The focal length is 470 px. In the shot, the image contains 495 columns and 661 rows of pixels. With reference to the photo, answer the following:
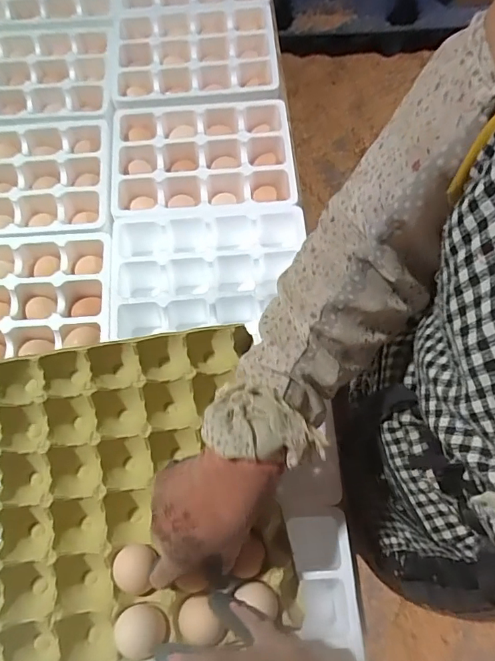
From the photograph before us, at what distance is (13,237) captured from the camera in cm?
59.8

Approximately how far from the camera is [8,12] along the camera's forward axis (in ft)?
2.719

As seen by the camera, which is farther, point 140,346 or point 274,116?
point 274,116

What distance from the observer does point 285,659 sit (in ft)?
1.037

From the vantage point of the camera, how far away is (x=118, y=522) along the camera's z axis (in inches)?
17.57

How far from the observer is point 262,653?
1.052 ft

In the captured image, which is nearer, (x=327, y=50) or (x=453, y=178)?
(x=453, y=178)

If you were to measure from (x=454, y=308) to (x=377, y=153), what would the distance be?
12.2cm

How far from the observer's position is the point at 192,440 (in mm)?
473

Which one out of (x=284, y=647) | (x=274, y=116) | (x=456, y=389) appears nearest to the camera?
(x=456, y=389)

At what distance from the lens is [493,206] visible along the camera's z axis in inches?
9.24

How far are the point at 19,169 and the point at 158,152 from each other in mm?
198

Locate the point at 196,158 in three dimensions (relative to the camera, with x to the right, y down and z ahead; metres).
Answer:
(-0.077, -0.248, 0.706)

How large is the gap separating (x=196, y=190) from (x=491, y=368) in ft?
1.690

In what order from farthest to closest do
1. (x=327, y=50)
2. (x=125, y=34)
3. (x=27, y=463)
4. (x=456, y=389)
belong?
1. (x=327, y=50)
2. (x=125, y=34)
3. (x=27, y=463)
4. (x=456, y=389)

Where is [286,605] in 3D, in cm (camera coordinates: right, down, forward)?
(3.6, 24.8, 40.3)

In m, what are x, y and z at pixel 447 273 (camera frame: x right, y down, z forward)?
(0.113, -0.031, 0.276)

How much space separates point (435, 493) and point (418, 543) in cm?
10.2

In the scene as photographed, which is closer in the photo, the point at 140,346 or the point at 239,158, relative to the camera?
the point at 140,346

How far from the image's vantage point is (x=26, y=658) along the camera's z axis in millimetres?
382

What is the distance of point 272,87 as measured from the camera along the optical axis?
73.6 centimetres

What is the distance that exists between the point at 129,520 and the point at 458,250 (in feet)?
1.239

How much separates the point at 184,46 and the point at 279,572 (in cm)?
79.9
